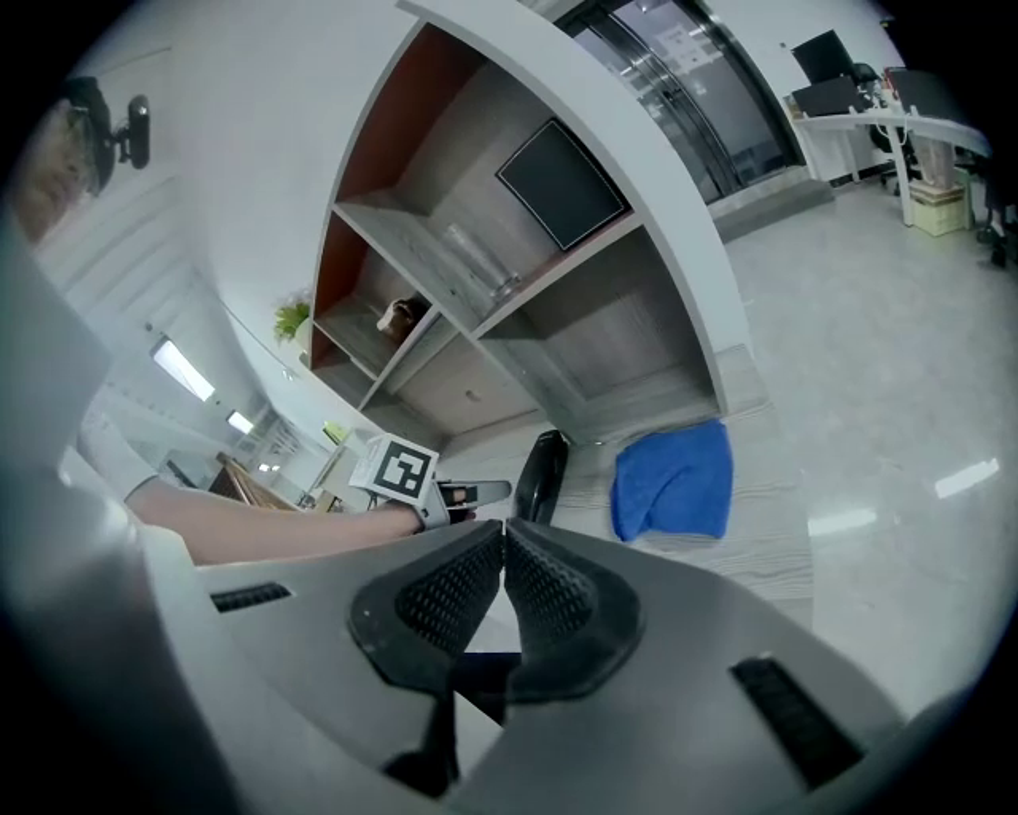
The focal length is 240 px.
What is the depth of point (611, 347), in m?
0.414
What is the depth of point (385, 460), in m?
0.239
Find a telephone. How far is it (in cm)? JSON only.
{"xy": [544, 473], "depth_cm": 37.2}
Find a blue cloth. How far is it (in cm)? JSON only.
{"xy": [673, 476], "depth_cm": 23.3}
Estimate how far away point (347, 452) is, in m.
1.292
